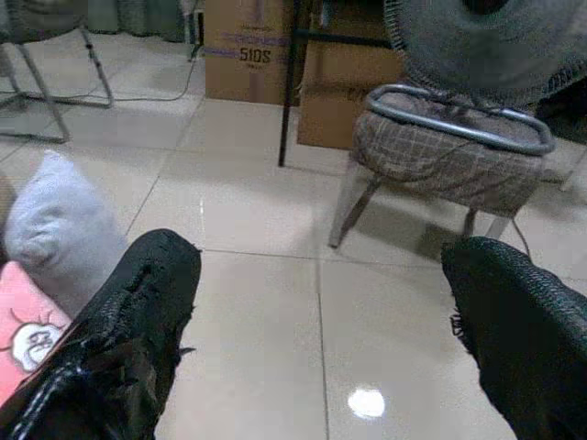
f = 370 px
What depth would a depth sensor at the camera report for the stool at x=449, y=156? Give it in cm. The camera is 78.1 centimeters from the stool at x=449, y=156.
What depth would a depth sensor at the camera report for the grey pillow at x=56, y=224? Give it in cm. The camera is 55.0 centimeters from the grey pillow at x=56, y=224.
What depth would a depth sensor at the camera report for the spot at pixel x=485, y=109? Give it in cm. The camera is 93.4 centimeters from the spot at pixel x=485, y=109.
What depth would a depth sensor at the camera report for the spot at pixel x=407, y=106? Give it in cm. The camera is 89.4 centimeters from the spot at pixel x=407, y=106.
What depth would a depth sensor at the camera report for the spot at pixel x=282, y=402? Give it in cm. The camera is 74.1 centimeters from the spot at pixel x=282, y=402.
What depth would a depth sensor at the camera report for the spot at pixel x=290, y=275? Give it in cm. The camera is 100.0 centimeters from the spot at pixel x=290, y=275.
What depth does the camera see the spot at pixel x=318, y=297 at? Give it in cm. I'd estimate 95.2 centimeters.
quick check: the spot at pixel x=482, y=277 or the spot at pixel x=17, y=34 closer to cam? Should be the spot at pixel x=482, y=277.
